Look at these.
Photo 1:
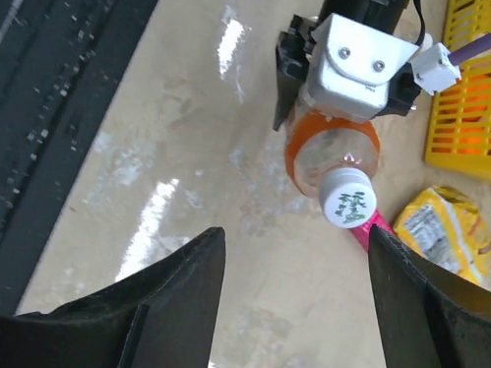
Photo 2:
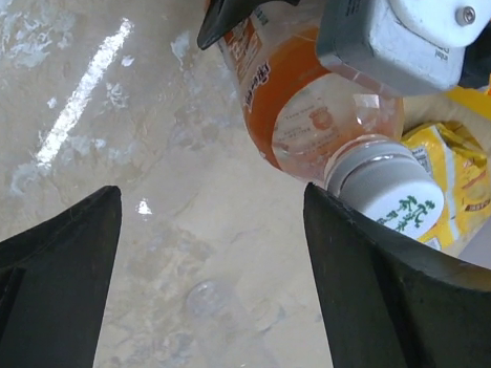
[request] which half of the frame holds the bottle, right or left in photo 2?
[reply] right
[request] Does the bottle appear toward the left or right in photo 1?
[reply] right
